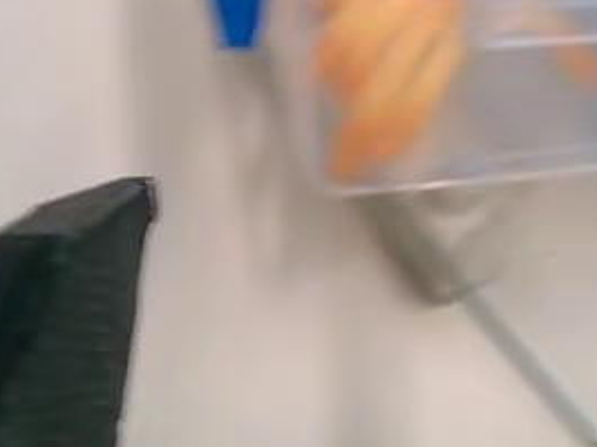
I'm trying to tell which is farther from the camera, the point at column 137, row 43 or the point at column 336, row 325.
the point at column 137, row 43
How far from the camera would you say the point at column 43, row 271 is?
7.5 cm
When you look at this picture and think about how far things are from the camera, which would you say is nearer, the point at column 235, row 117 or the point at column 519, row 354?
the point at column 519, row 354
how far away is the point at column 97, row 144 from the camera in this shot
27.7 cm
